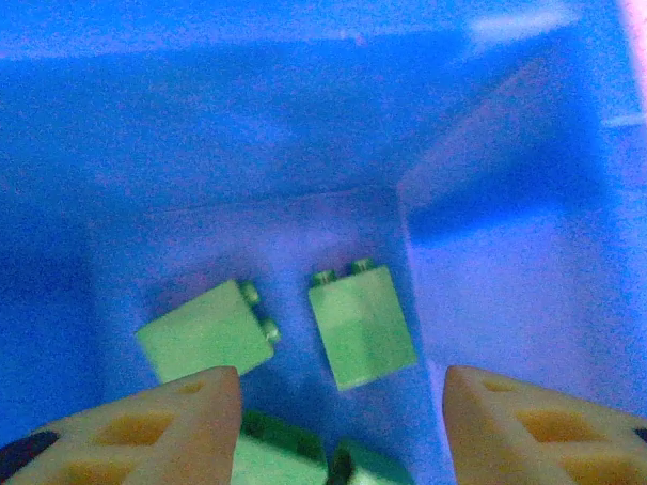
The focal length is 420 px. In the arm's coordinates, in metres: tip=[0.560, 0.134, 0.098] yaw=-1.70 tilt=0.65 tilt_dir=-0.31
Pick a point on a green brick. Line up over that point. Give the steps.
Green brick: at (275, 453)
Spot straight below the gripper: (316, 353)
Error right in the picture ≈ -0.015 m
Error up in the picture ≈ -0.027 m
Picture right, in the arm's axes = (cos(yaw), sin(yaw)) = (cos(-1.70), sin(-1.70)) = (-0.129, -0.992)
Picture up, in the arm's axes = (-sin(yaw), cos(yaw)) = (0.992, -0.129)
Move = error right × picture right + error up × picture up = -0.015 × (-0.129, -0.992) + (-0.027) × (0.992, -0.129) = (-0.025, 0.018) m
Target = tip + move = (0.560, 0.134) + (-0.025, 0.018) = (0.535, 0.152) m
Distance to move = √((-0.025)² + 0.018²) = 0.031 m
Already lined up (within 0.02 m)? 0.031 ≥ 0.02, so no
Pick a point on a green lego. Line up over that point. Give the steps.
Green lego: at (357, 308)
Spot straight below the gripper: (316, 353)
Error right in the picture ≈ 0.014 m
Error up in the picture ≈ 0.018 m
Picture right, in the arm's axes = (cos(yaw), sin(yaw)) = (cos(-1.70), sin(-1.70)) = (-0.129, -0.992)
Picture up, in the arm's axes = (-sin(yaw), cos(yaw)) = (0.992, -0.129)
Move = error right × picture right + error up × picture up = 0.014 × (-0.129, -0.992) + 0.018 × (0.992, -0.129) = (0.016, -0.016) m
Target = tip + move = (0.560, 0.134) + (0.016, -0.016) = (0.576, 0.118) m
Distance to move = √(0.016² + (-0.016)²) = 0.023 m
Already lined up (within 0.02 m)? 0.023 ≥ 0.02, so no
